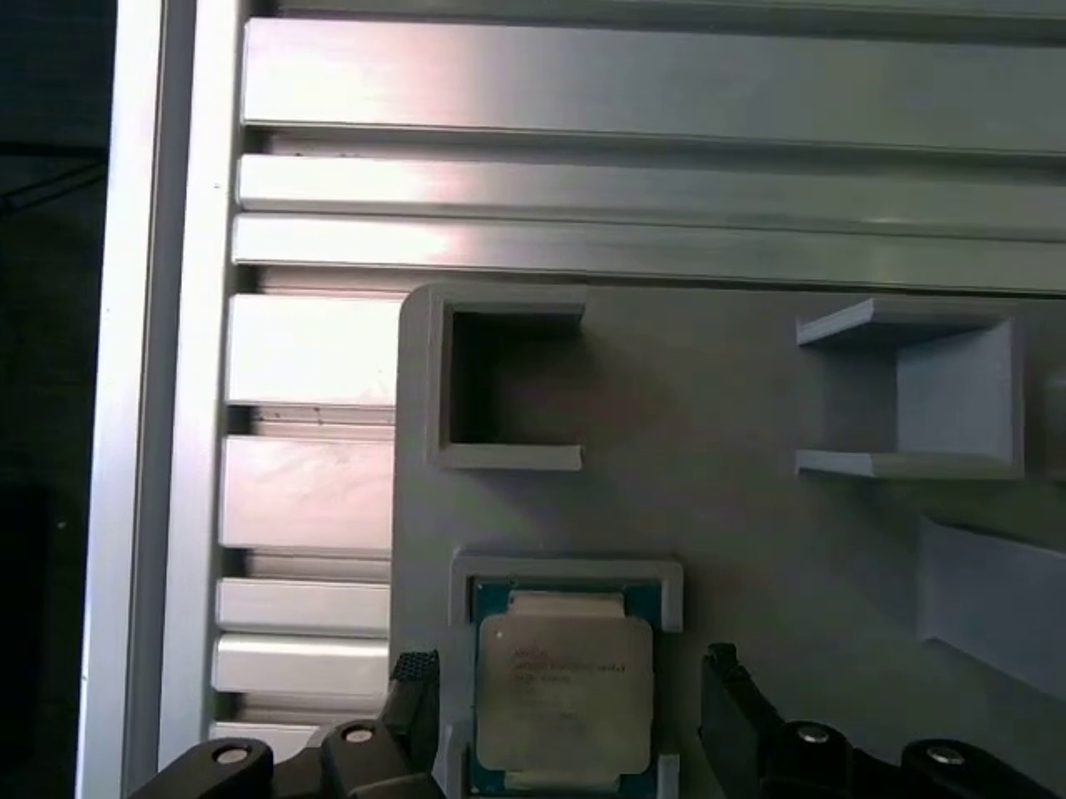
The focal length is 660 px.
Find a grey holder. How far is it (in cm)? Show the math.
Location: (923, 375)
Edge pixels: (825, 388), (1021, 388)
Span in the image = 1021 - 825 = 196 px
Real span ≈ 4.7 cm
Depth = focal length × real span / span in the image = 660 × 4.7 / 196 = 15.8 cm
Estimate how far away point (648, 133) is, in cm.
18.7
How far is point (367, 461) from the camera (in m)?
0.185
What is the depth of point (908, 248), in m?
0.186
